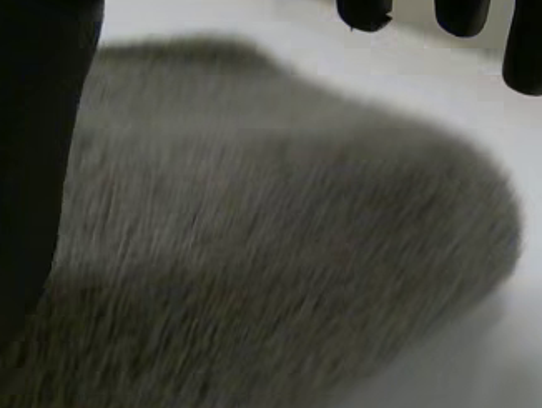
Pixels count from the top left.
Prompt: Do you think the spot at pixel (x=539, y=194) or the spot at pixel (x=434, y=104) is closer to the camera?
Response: the spot at pixel (x=539, y=194)

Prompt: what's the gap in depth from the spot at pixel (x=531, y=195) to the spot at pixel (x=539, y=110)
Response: 0.151 m

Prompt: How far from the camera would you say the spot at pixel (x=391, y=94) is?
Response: 0.532 m

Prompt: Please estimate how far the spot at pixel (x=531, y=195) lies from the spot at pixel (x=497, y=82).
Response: 0.249 m

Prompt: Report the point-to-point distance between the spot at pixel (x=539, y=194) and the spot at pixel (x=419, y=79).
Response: 0.224 m

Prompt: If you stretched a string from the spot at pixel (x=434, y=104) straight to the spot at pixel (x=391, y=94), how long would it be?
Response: 0.036 m

